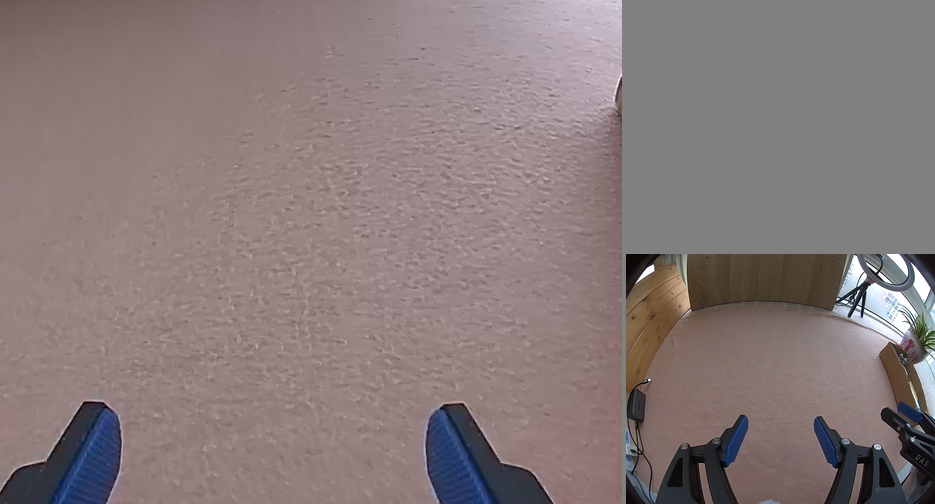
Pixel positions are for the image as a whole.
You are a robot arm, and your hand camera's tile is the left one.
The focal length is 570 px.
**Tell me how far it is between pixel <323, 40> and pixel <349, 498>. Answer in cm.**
Around 23.2 centimeters, point to point.

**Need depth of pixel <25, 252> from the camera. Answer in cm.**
22.8 centimeters, roughly.

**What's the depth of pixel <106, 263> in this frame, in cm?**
That's 22.3 centimeters.

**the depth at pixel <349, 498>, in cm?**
Roughly 17.0 centimeters.

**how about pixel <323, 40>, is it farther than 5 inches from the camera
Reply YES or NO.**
YES

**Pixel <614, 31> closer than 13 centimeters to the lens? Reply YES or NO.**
NO

